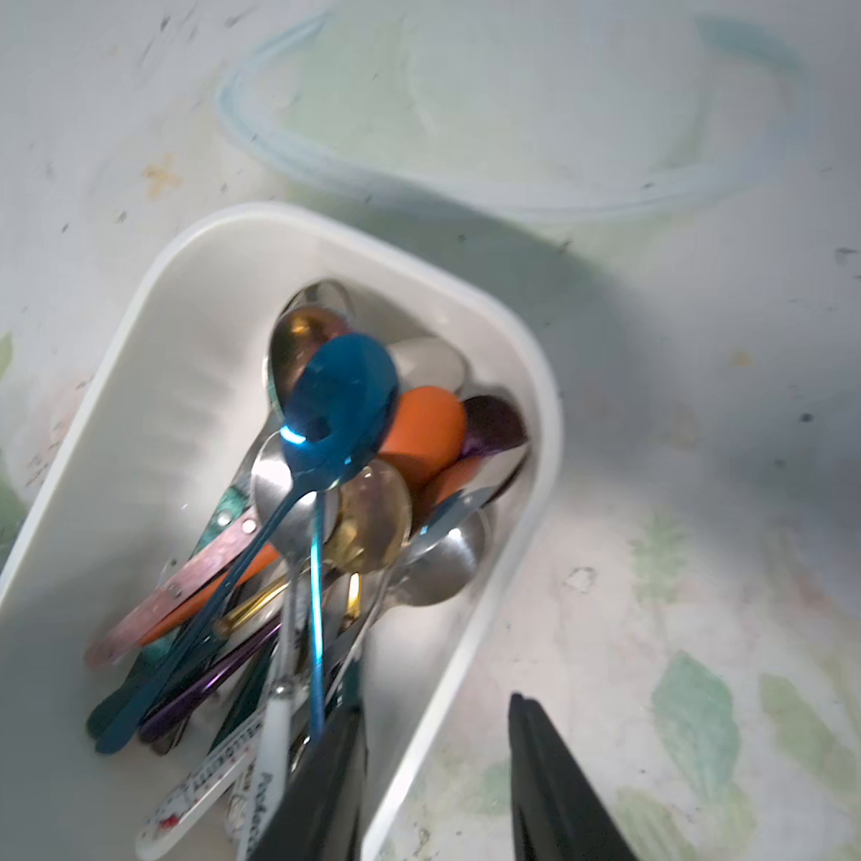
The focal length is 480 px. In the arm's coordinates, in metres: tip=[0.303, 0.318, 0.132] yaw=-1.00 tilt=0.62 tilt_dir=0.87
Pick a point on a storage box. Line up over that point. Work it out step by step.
Storage box: at (57, 596)
Where the gripper would land: (460, 644)
Offset right in the picture: about -0.169 m
Offset up in the picture: about 0.003 m
Picture right, in the arm's axes = (cos(yaw), sin(yaw)) = (cos(-1.00), sin(-1.00)) = (0.540, -0.841)
Picture up, in the arm's axes = (-sin(yaw), cos(yaw)) = (0.841, 0.540)
Move = offset right * picture right + offset up * picture up = -0.169 * (0.540, -0.841) + 0.003 * (0.841, 0.540) = (-0.089, 0.144) m
Target = tip + move = (0.303, 0.318) + (-0.089, 0.144) = (0.214, 0.462) m
Length of the move = sqrt((-0.089)^2 + 0.144^2) = 0.169 m
Lined up already (within 0.02 m)? 0.169 >= 0.02, so no
